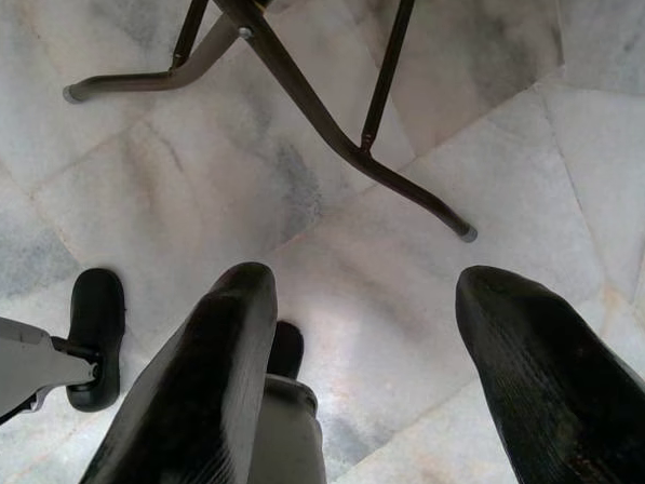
the spot at (35, 416) depth estimate - 60.7 cm.
the spot at (155, 28) range from camera - 66.1 cm.
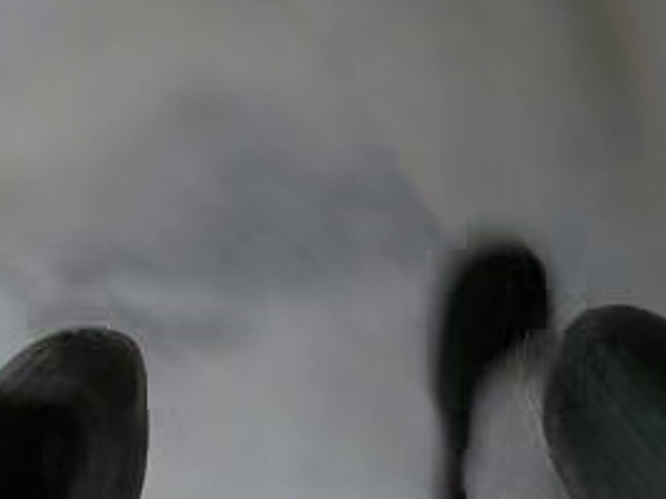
the spot at (430, 303) depth estimate - 62.2 cm.
the spot at (362, 340) range from camera - 62.1 cm.
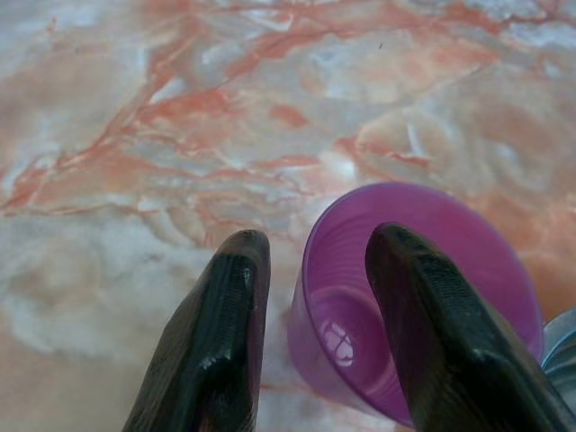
the spot at (150, 158) depth estimate - 21.0 cm.
the spot at (308, 18) range from camera - 31.0 cm.
